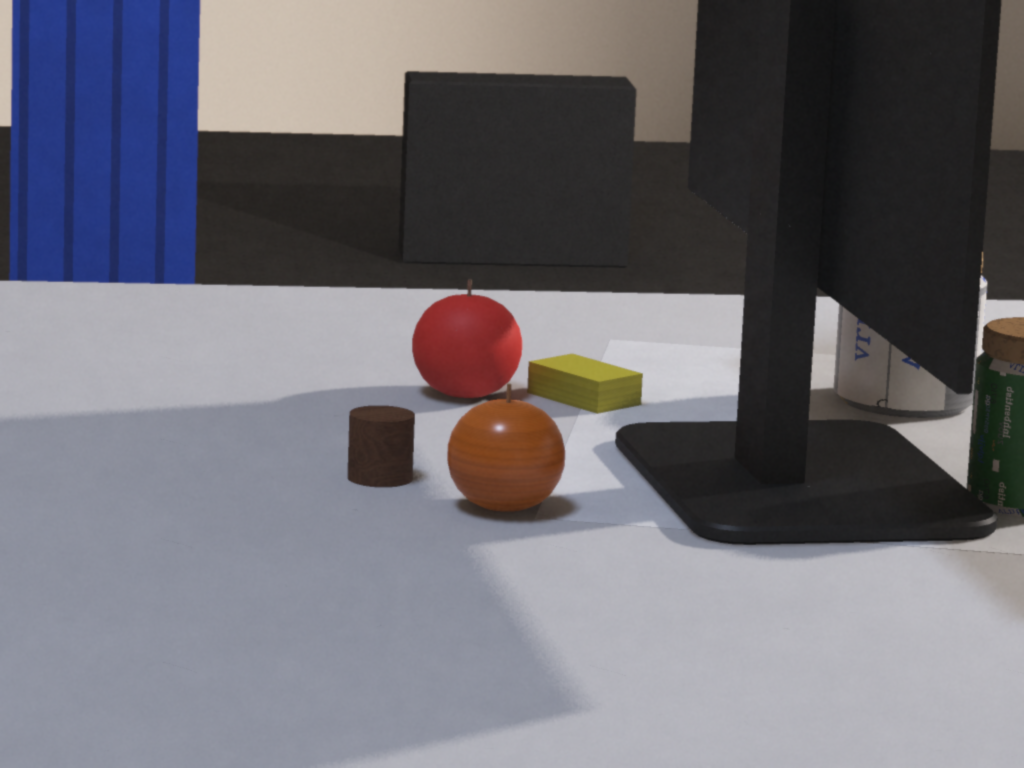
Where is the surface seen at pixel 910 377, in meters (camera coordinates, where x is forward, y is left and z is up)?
(2.147, -0.240, 0.004)

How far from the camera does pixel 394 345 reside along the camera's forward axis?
2.286 metres

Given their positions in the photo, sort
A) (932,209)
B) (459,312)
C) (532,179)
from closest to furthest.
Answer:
(932,209) < (459,312) < (532,179)

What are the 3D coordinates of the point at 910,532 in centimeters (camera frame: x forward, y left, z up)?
(189.6, -21.2, -7.9)

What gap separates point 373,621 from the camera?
5.666 feet

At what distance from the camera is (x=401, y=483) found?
1.964 m

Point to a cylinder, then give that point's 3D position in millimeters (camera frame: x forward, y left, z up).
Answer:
(381, 446), at (1954, 71, -34)

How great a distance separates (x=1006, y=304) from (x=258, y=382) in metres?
0.587

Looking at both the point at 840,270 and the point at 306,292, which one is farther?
the point at 306,292

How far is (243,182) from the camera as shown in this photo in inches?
237.07

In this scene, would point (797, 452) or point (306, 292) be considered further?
point (306, 292)

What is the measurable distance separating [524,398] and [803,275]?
28.4 cm

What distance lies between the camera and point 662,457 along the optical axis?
2.006 m

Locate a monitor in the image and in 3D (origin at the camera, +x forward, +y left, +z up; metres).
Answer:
(850, 229), at (1.884, -0.179, 0.082)

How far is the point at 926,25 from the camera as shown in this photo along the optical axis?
1760 millimetres

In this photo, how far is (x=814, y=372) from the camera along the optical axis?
2262mm

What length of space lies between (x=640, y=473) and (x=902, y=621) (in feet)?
0.906

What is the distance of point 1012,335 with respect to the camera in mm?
1935

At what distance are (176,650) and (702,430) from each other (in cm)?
48.9
